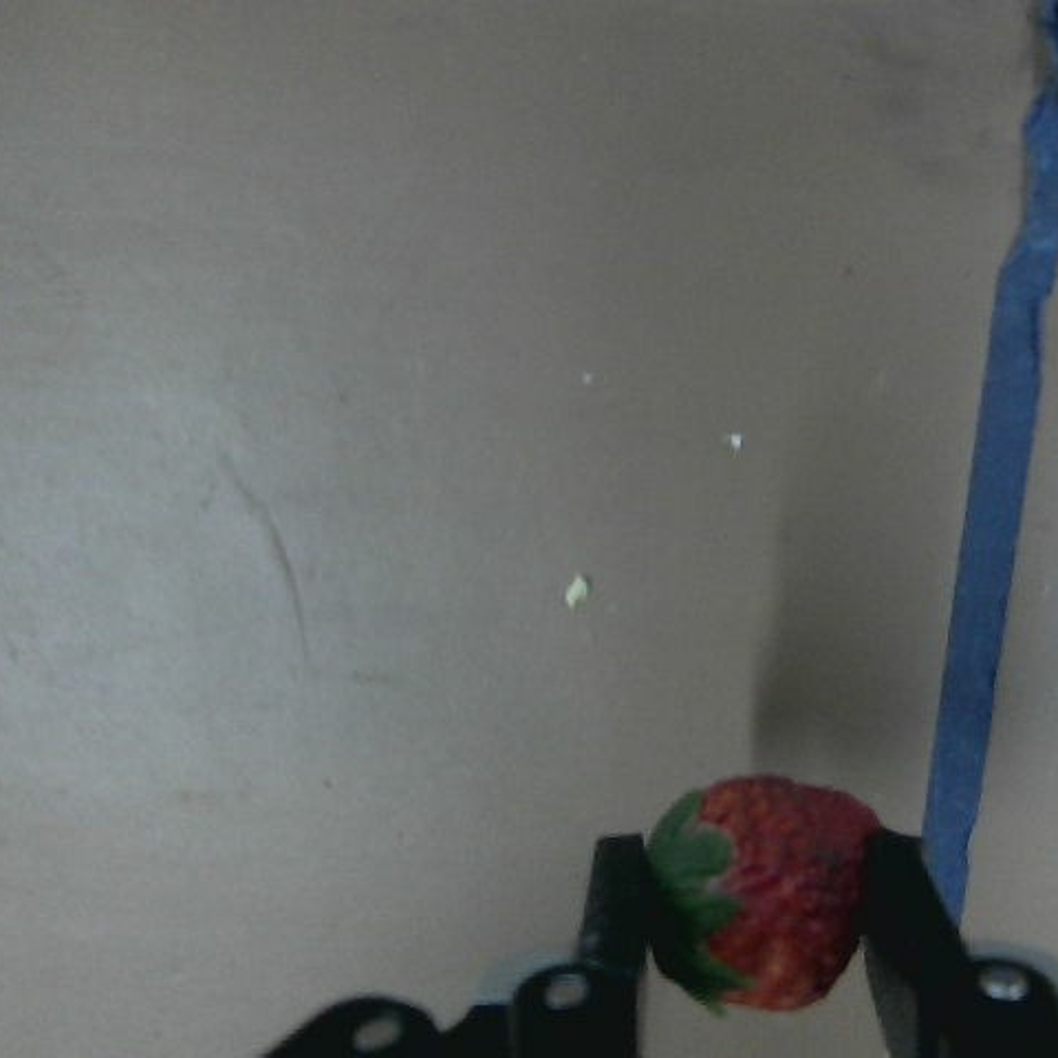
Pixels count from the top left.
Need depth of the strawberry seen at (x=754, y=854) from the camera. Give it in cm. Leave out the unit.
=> 14.3
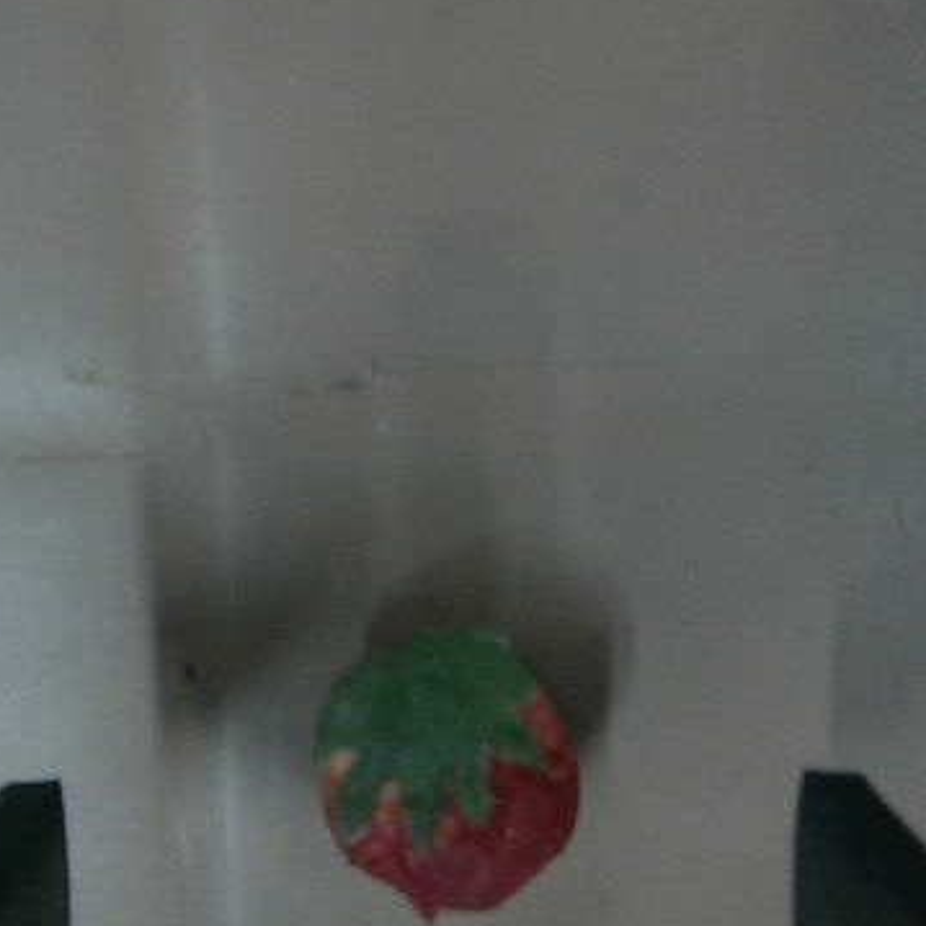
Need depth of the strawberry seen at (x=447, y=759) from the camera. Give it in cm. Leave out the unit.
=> 13.9
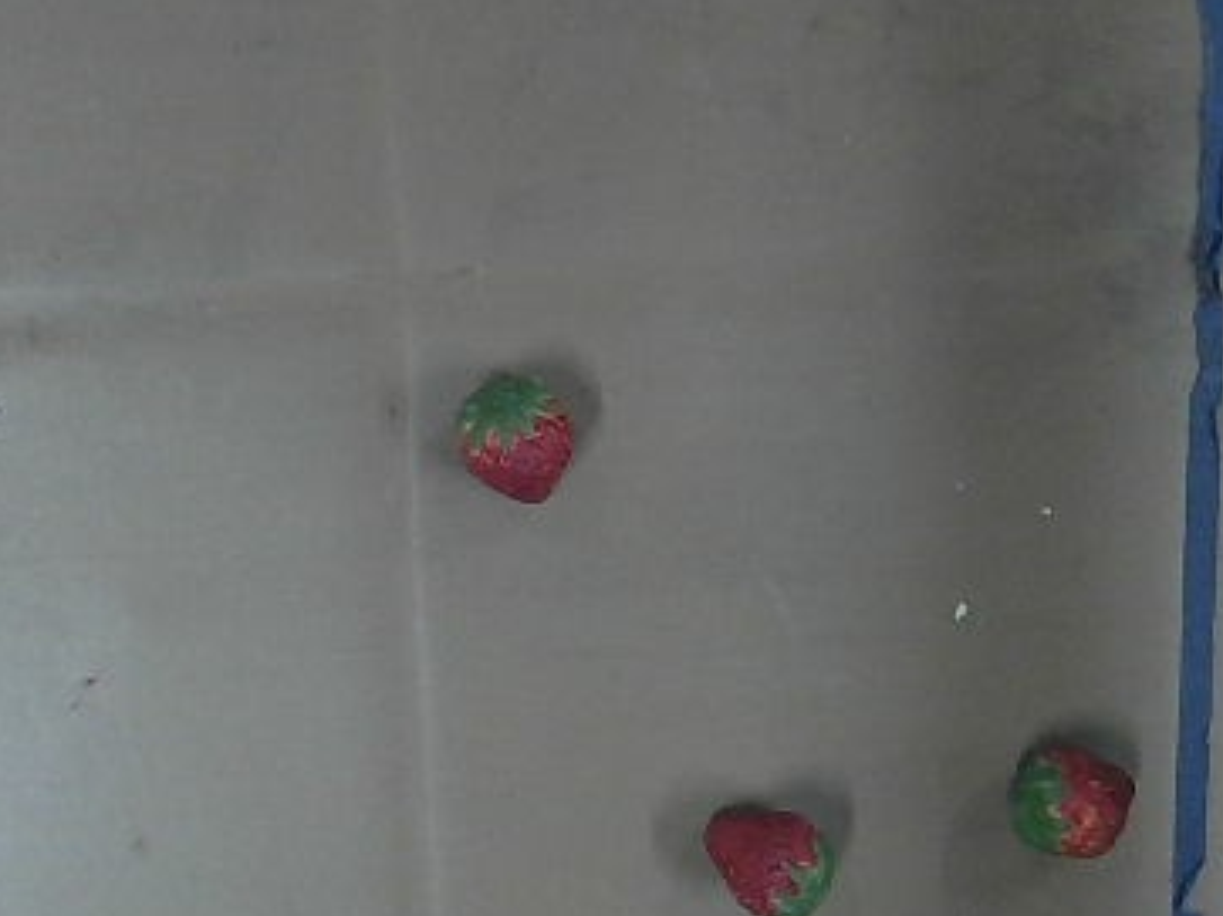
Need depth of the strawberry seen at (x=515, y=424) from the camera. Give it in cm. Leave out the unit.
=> 42.9
